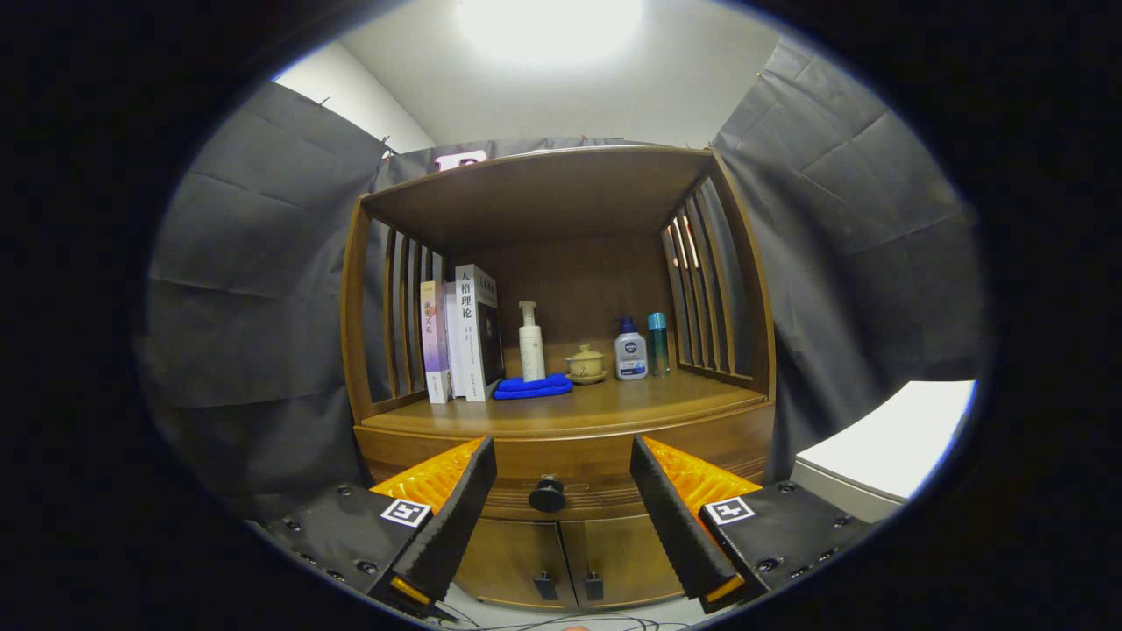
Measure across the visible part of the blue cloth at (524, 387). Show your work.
Actual size ≈ 13.0 cm
Endpoints: (496, 391), (571, 382)
Apparent size = sqrt((571 - 496)^2 + (391 - 382)^2) = 76 px
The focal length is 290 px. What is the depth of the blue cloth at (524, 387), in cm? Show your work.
Distance = focal length * actual size / apparent size = 290 * 13.0 / 76 = 49.6 cm
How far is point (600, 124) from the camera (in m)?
1.918
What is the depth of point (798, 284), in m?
0.780
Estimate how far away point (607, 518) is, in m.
0.258
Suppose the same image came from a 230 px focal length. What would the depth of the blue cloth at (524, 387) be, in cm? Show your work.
Distance = focal length * actual size / apparent size = 230 * 13.0 / 76 = 39.3 cm
